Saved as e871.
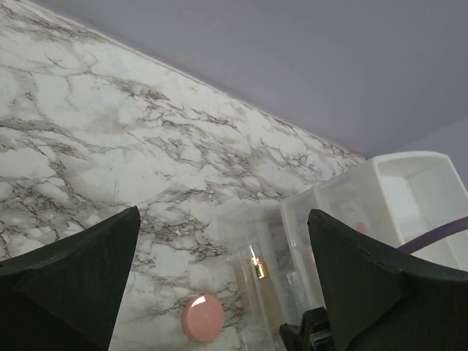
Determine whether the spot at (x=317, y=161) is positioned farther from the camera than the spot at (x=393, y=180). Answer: yes
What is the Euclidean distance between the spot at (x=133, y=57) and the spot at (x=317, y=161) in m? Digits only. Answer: 0.469
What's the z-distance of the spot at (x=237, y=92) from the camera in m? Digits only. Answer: 0.610
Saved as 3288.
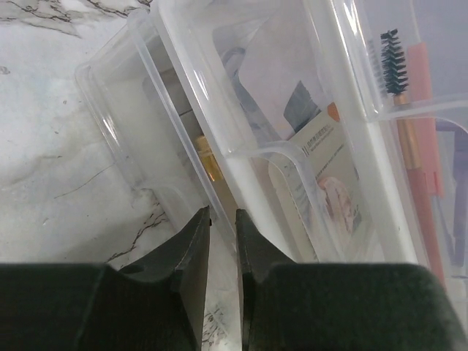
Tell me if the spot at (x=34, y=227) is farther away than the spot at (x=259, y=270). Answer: yes
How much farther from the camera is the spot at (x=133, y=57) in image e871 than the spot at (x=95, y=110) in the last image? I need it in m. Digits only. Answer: 0.321
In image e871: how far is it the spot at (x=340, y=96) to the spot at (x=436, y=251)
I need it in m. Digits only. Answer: 0.414
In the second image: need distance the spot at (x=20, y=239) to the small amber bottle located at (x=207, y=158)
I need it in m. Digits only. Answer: 0.097
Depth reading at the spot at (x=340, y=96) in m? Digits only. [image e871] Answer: 0.646
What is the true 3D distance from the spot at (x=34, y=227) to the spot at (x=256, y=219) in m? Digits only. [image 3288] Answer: 0.107
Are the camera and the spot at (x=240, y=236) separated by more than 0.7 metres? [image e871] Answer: no
